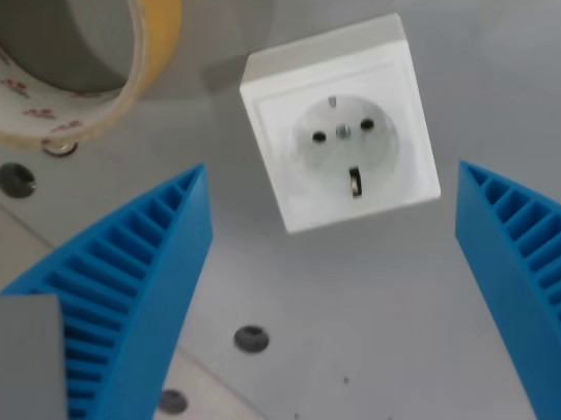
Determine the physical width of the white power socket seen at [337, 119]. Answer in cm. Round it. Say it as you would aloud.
six centimetres
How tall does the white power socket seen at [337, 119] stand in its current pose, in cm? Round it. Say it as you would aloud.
five centimetres
